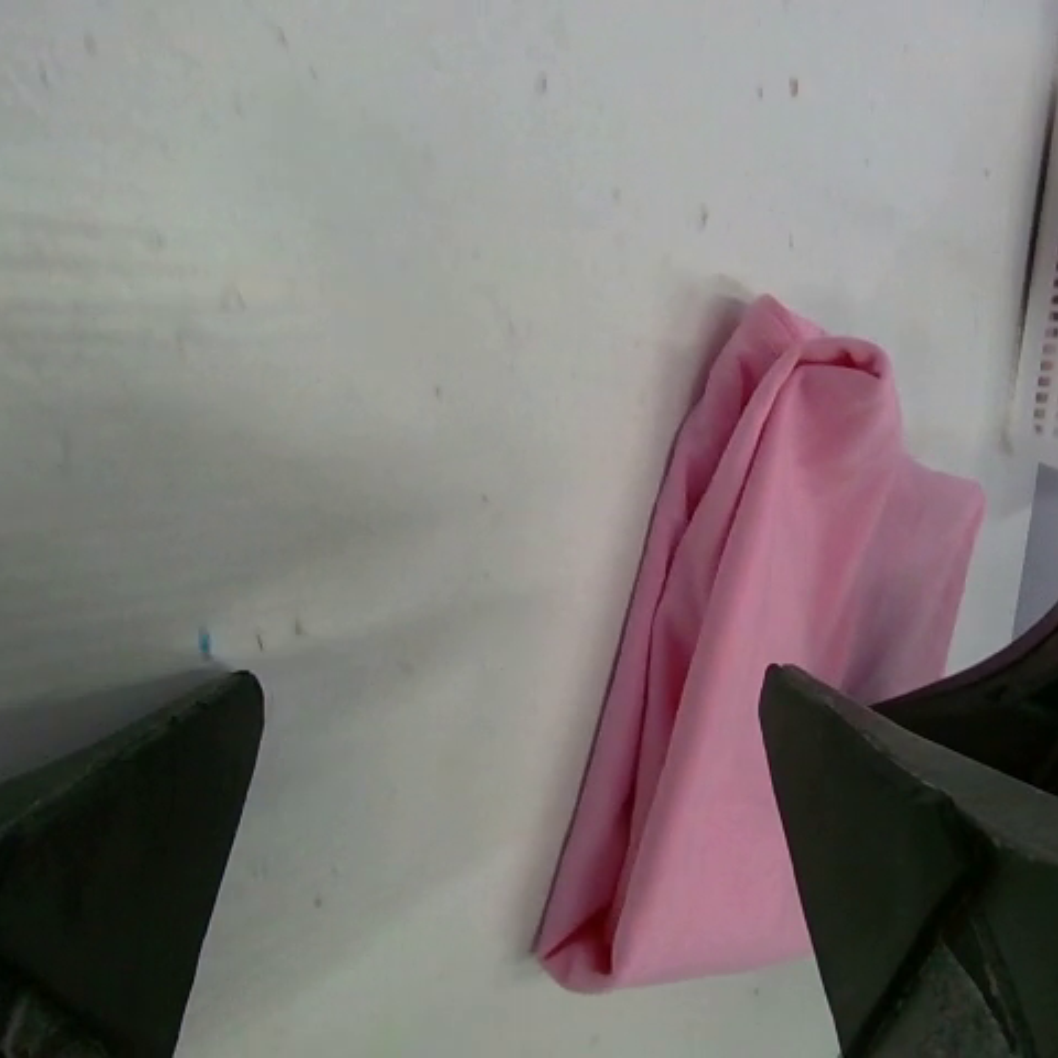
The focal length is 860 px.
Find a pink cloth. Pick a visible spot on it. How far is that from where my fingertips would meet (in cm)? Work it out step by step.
Where the fingertips would meet: at (508, 678), depth ~ 14.8 cm
Pink cloth: at (794, 538), depth ~ 26.9 cm
Ahead = object depth - fingertip depth = 26.9 - 14.8 = 12.1 cm
Right of the fingertips ~ 8.3 cm
Down from the fingertips ~ -2.4 cm
Distance = sqrt(ahead**2 + right**2 + down**2) = sqrt(12.1**2 + 8.3**2 + (-2.4)**2) = 14.9 cm
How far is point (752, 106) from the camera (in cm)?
25.7
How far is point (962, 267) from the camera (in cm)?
44.9
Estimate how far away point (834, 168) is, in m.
0.307
